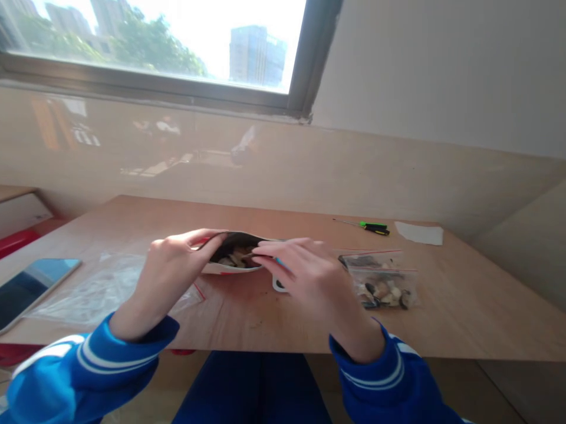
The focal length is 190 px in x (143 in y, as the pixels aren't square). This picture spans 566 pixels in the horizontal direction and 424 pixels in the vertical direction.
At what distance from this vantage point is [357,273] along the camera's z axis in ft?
1.39

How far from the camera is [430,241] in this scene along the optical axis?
0.65 m

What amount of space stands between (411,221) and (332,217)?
318 mm

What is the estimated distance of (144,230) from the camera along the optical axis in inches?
19.53

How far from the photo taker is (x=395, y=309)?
1.271ft

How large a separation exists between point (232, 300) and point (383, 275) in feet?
1.11

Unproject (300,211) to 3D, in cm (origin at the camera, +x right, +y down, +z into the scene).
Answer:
(6.5, 0.0, 70.5)

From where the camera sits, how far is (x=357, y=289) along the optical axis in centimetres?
39.2

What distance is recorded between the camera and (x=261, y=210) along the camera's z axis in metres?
0.68

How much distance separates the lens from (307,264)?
0.17 metres

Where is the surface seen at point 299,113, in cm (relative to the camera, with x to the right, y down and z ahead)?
(4.4, -34.8, 50.3)

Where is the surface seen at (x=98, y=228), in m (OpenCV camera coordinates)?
(-0.488, 0.059, 0.484)

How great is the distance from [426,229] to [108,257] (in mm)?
946

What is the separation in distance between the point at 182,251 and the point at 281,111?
0.52 metres

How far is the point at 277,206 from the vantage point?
70.2cm

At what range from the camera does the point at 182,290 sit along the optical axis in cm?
18.5
